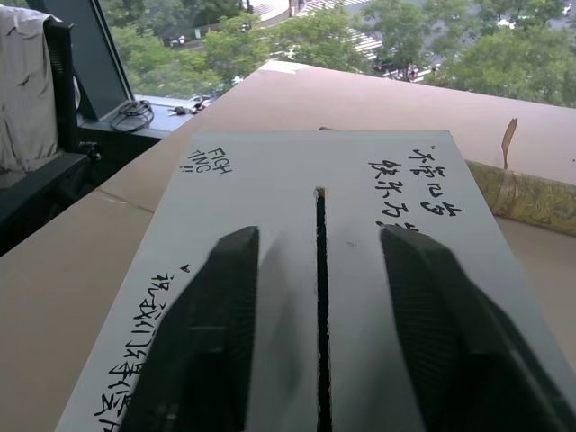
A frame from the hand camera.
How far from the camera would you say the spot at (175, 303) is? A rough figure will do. 7 cm
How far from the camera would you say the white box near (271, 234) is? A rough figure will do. 12 cm
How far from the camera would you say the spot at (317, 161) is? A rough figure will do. 15 cm
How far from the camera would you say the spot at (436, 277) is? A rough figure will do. 7 cm
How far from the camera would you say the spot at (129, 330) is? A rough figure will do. 10 cm
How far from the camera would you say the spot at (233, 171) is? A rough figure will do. 15 cm
